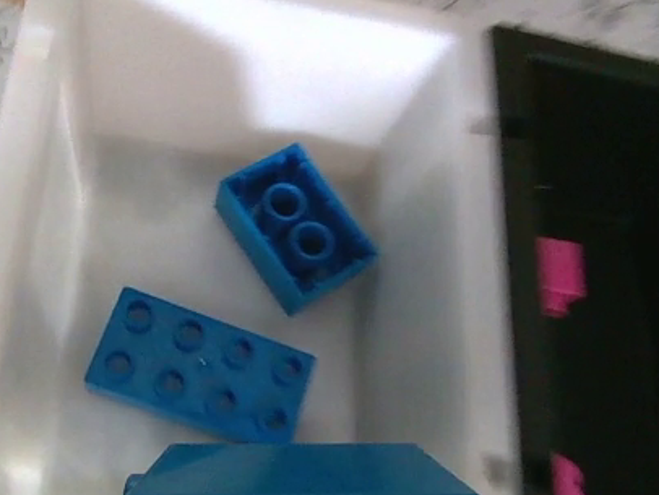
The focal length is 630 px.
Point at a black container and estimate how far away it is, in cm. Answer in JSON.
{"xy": [651, 164], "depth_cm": 22.4}
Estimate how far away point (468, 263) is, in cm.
15.3
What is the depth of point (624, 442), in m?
0.233
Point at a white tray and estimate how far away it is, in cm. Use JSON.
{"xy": [164, 72], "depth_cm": 18.7}
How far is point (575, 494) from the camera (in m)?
0.189
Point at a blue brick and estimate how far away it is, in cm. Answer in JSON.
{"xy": [182, 364], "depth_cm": 18.7}
